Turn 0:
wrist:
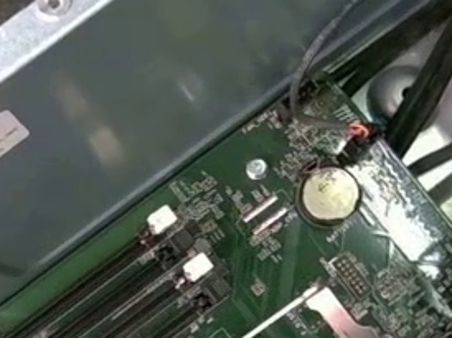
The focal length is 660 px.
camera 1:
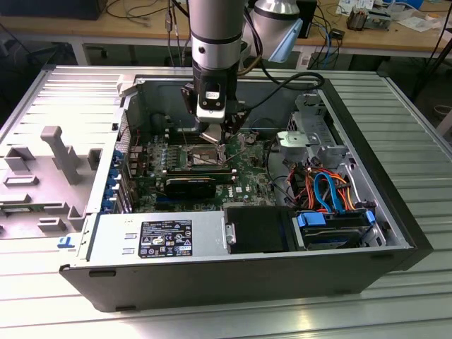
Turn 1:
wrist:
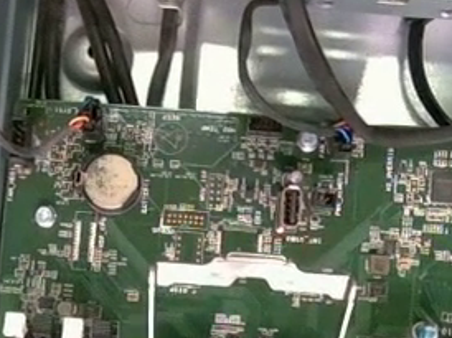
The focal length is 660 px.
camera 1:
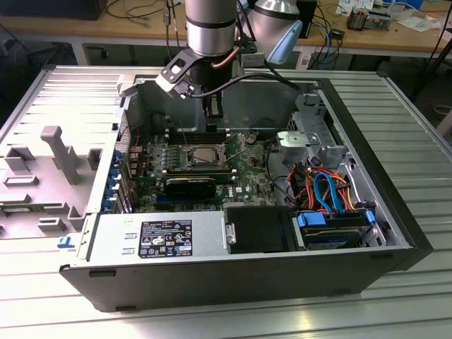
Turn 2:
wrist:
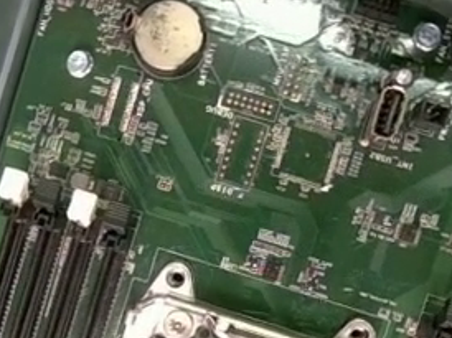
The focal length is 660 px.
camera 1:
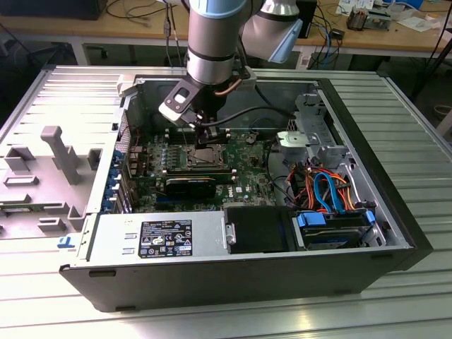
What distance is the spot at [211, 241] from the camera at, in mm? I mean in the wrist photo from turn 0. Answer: ~238mm.
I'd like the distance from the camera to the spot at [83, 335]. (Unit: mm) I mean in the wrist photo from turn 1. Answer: ~220mm.
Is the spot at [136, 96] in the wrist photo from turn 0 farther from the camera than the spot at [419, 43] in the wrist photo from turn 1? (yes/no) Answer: No.
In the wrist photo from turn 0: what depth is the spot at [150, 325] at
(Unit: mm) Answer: ~227mm.
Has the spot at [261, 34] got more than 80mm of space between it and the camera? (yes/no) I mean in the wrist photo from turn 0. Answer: Yes.
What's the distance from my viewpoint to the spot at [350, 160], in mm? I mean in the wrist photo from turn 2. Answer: ~195mm.
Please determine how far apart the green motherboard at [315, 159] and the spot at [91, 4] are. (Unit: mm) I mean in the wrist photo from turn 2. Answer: ~81mm.
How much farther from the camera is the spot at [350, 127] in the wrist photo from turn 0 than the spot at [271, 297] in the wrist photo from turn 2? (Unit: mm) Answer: 51mm.
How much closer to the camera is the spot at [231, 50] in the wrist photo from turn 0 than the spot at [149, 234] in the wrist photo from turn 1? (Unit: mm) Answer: 62mm.
